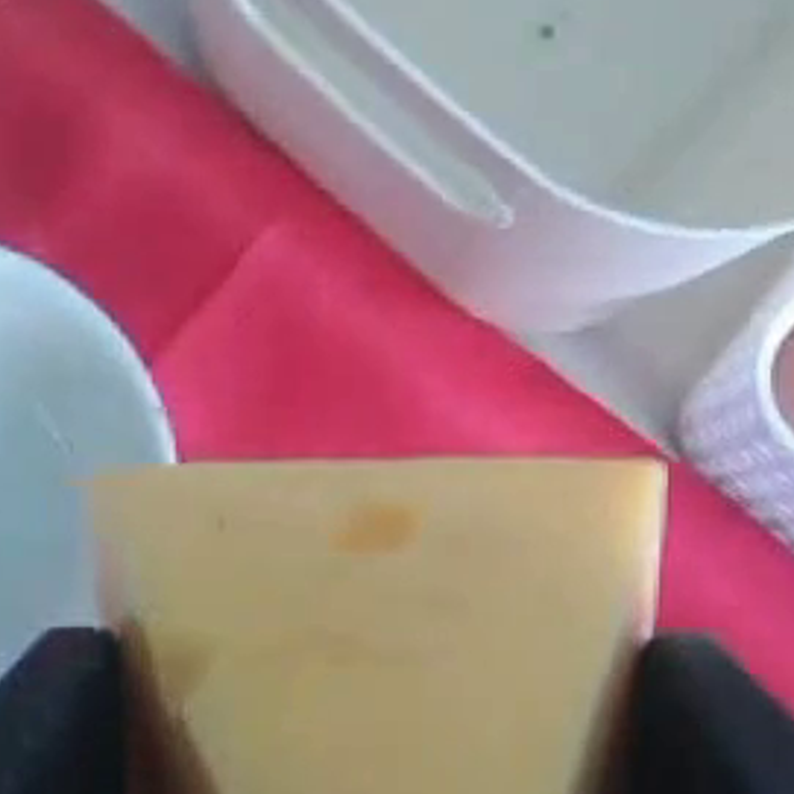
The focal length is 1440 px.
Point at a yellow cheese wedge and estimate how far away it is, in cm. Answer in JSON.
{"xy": [385, 648], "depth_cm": 10.0}
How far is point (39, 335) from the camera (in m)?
0.348
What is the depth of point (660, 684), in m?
0.107
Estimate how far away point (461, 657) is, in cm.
10.0
